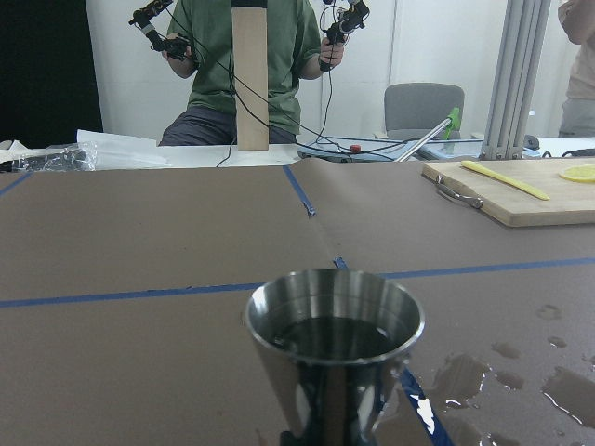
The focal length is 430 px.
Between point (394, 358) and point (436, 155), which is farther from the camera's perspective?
point (436, 155)

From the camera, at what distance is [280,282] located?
0.191 meters

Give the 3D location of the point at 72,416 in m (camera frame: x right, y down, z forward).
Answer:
(-0.121, 0.103, 0.231)

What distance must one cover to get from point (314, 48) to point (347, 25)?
14.17 inches

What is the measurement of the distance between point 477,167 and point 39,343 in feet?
1.926

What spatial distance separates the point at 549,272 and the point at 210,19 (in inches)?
58.20

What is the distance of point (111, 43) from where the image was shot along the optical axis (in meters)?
2.229

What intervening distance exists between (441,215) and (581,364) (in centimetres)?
26.8

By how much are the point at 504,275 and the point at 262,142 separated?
3.324ft

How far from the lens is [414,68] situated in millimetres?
2623

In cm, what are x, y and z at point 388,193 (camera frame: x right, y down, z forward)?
(12.5, -4.4, 59.7)

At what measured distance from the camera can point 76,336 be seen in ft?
0.972

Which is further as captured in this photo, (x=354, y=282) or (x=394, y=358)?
(x=354, y=282)

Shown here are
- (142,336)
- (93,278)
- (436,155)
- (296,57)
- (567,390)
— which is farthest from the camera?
(296,57)

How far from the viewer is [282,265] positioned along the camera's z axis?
397 millimetres

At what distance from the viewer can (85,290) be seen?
35.3cm

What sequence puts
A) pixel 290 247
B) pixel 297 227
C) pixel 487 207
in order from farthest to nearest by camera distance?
pixel 487 207
pixel 297 227
pixel 290 247

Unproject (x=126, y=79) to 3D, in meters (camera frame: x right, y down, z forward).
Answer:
(-0.911, -0.779, 2.302)

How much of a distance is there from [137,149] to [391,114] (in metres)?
1.622

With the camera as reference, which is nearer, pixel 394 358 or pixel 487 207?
pixel 394 358

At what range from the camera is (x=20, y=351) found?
280 millimetres

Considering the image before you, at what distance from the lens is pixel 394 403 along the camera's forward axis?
0.243 metres

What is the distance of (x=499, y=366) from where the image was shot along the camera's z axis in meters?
0.273
